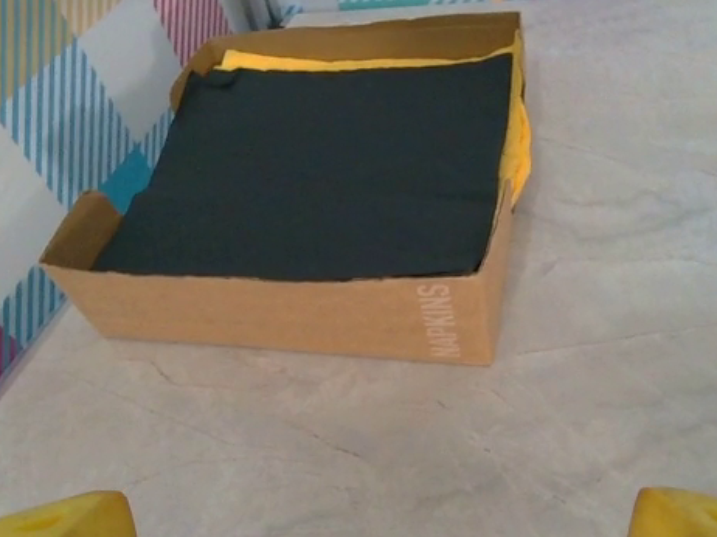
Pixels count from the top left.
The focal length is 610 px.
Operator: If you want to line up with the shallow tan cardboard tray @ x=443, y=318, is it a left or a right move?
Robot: right
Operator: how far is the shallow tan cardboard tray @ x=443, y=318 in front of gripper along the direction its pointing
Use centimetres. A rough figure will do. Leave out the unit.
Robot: 15
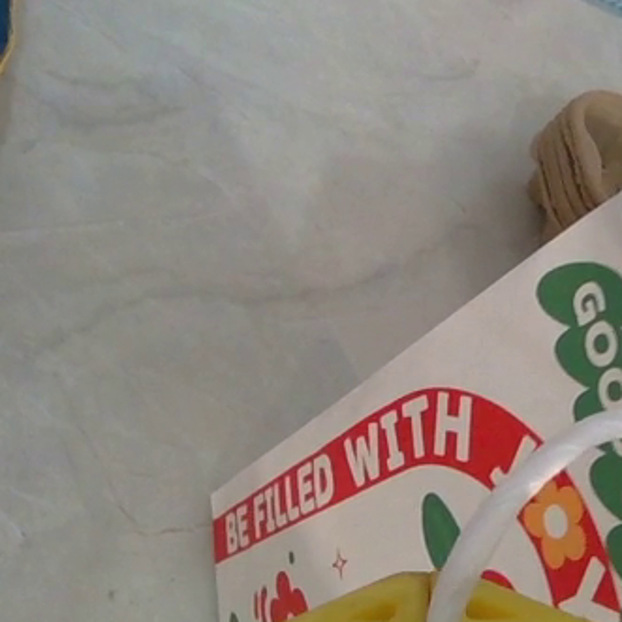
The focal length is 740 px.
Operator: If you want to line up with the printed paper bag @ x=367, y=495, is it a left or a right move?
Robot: left
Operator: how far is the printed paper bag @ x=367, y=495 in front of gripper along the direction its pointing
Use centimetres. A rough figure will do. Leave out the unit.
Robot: 10
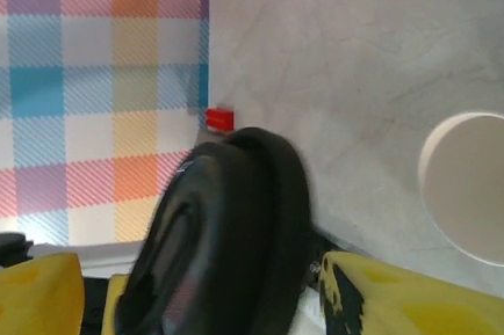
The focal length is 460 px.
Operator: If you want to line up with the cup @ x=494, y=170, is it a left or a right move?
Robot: right
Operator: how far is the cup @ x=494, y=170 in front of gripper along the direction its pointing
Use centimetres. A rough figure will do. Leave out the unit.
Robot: 16
